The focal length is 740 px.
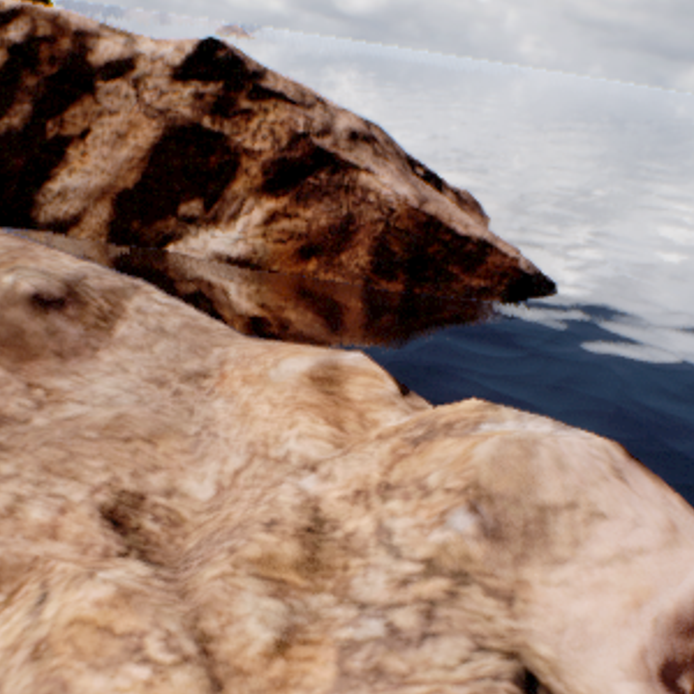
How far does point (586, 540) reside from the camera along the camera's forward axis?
7080 mm

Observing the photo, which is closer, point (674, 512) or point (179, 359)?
point (674, 512)

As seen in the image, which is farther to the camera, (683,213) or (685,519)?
(683,213)

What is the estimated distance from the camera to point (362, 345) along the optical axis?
31749 millimetres

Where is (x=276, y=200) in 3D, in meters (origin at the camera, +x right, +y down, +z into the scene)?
(-3.75, -7.14, 39.72)

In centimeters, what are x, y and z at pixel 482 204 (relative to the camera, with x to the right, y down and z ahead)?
(1066, -1085, 6414)

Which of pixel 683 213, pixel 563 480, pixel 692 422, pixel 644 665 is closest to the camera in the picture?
pixel 644 665

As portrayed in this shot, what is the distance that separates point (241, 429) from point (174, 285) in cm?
2666

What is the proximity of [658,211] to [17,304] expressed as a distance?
71926 mm

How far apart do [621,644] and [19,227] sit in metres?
39.3

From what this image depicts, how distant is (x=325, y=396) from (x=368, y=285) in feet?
96.8

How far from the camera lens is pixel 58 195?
131ft

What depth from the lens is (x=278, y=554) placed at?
7.15 meters

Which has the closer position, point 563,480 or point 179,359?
point 563,480

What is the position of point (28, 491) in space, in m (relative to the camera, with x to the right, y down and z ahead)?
(-3.65, 1.65, 8.09)

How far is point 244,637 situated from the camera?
605 centimetres

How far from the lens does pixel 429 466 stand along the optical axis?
816cm

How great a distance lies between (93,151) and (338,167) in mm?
12622

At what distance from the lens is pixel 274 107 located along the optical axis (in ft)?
134

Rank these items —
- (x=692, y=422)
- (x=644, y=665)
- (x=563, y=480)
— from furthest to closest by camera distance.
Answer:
1. (x=692, y=422)
2. (x=563, y=480)
3. (x=644, y=665)

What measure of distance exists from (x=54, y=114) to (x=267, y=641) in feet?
130

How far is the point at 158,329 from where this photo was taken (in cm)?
1118

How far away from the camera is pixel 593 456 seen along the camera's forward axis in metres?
7.96
